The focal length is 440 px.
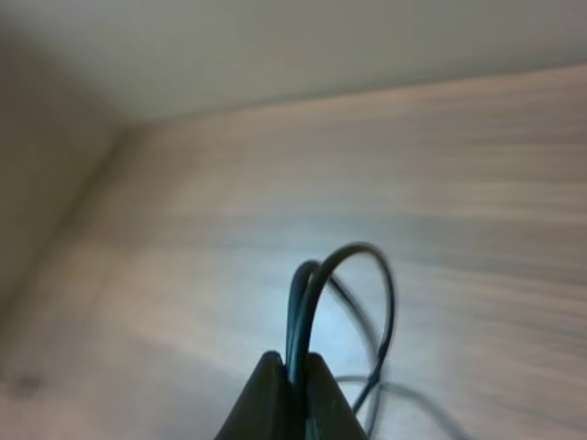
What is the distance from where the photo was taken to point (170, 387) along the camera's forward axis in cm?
49.5

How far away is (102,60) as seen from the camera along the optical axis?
2.581 feet

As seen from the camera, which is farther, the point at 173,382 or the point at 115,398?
the point at 115,398

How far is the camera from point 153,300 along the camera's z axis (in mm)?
597

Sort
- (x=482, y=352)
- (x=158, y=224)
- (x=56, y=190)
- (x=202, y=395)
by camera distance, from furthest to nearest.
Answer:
(x=56, y=190), (x=158, y=224), (x=202, y=395), (x=482, y=352)

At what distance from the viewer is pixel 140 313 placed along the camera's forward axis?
0.594 meters

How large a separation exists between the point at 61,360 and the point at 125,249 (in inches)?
7.11

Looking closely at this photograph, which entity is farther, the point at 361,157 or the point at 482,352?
the point at 361,157

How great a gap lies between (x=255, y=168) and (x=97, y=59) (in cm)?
40.3

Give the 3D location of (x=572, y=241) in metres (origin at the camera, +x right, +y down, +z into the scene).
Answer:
(0.220, 0.017, 0.346)

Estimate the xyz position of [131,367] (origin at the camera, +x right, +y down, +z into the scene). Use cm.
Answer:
(-20.1, 18.2, 55.0)

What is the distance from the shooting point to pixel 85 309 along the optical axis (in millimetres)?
675

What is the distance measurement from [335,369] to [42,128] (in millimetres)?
720

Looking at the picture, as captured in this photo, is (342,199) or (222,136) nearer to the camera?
(342,199)

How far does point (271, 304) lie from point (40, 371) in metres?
0.412

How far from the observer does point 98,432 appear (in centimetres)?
52.1

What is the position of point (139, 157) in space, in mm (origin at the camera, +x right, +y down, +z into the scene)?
(-298, -122, 853)

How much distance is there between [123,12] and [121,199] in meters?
0.315

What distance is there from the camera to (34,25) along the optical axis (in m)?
0.767

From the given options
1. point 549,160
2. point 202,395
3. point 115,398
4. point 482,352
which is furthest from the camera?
point 115,398

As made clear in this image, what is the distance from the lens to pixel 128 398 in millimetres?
524

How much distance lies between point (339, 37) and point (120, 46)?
401 mm

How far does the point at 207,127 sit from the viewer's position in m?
0.764
